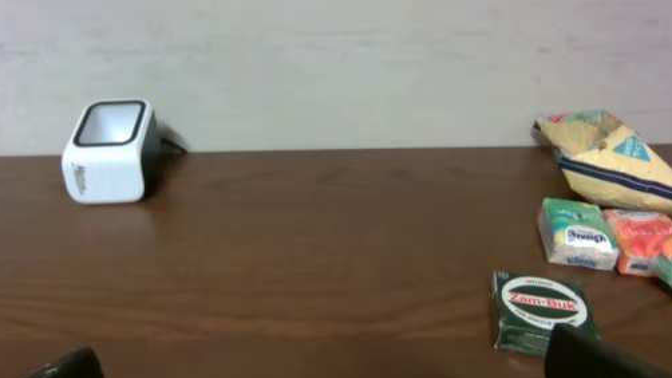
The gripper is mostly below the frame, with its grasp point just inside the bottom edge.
1. is the gripper right of the green Zam-Buk box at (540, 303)
Yes or no?
No.
2. Is the target, the snack bag at (617, 173), left or right of where the fingers are?
Right.
3. find the forward offset of the green Zam-Buk box from the fingertips along the tool axis
A rough figure will do. Write numbers in words.
Eighteen centimetres.
4. how much further forward from the fingertips to the snack bag at (617, 173)
A rough figure will do. Write numbers in words.
Thirty-one centimetres.
